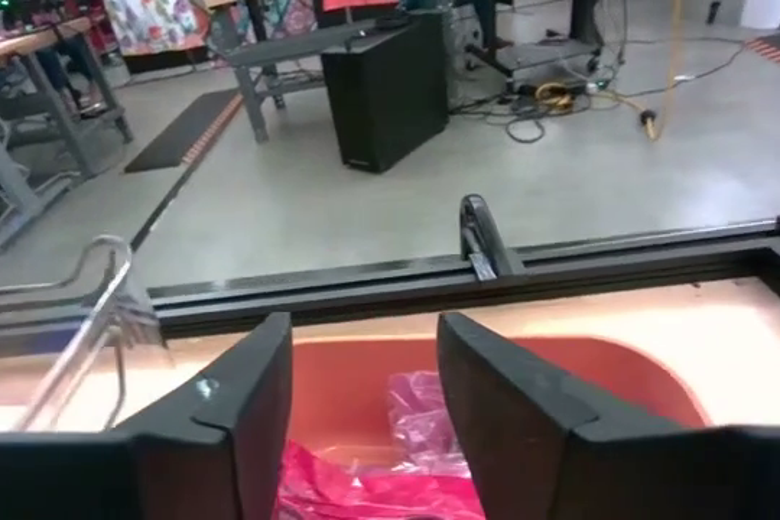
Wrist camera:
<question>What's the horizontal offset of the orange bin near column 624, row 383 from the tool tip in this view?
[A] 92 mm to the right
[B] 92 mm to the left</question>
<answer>A</answer>
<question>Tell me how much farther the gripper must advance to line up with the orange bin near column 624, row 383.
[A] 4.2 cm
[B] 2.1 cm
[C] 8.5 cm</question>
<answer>A</answer>
